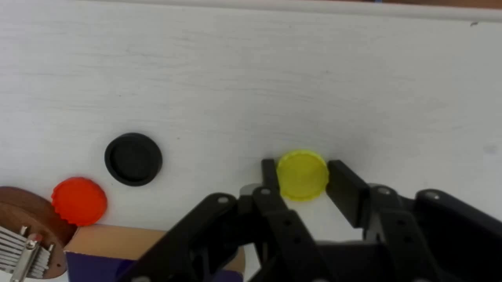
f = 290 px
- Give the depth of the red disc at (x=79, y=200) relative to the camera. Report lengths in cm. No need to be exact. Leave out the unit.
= 18
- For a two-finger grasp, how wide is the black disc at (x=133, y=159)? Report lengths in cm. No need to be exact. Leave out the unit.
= 3
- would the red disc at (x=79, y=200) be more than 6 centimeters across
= nope
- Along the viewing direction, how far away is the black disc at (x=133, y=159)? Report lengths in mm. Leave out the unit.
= 170
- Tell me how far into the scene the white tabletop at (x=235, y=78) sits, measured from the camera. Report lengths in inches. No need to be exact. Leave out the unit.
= 6
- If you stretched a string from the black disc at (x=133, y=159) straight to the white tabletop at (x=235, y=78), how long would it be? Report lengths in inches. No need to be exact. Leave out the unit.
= 3
